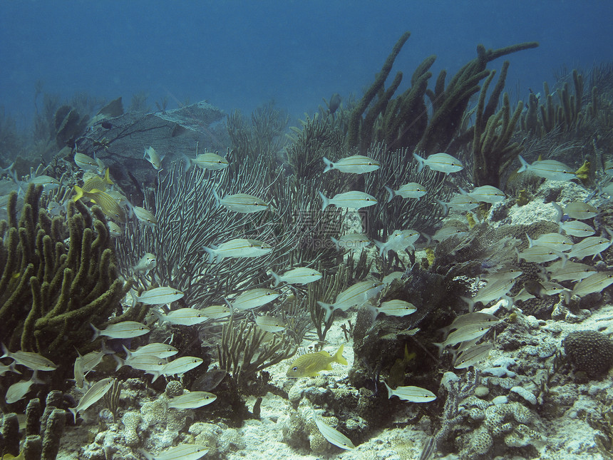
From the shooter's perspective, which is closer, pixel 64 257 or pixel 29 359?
pixel 29 359

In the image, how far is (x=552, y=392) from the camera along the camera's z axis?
2414 millimetres

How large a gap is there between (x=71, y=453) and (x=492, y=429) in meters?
2.94

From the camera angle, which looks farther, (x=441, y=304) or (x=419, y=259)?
(x=419, y=259)

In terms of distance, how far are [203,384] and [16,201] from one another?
242 cm

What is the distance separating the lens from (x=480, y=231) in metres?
3.05

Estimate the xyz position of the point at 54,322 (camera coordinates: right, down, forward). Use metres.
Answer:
(-1.84, 0.68, 2.28)

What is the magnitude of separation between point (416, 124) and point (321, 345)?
6.45 metres

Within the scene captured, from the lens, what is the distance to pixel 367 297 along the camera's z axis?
273 centimetres

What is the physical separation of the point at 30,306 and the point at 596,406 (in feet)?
14.2

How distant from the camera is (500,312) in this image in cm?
350

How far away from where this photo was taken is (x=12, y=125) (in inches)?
850

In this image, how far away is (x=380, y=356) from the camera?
257 centimetres

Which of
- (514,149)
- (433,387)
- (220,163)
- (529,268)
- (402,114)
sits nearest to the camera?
(433,387)

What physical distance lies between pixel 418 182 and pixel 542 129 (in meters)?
6.19

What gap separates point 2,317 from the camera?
93.6 inches

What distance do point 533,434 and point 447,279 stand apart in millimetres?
1206

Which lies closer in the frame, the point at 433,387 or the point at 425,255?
the point at 433,387

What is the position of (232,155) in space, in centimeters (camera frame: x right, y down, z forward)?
(-196, -197, 820)

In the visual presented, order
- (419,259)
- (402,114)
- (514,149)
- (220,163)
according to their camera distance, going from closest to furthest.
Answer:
(220,163) < (419,259) < (514,149) < (402,114)

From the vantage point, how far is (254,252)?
9.96ft

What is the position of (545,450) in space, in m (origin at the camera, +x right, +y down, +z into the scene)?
(1.56, 1.44, 2.03)

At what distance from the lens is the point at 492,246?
3127mm
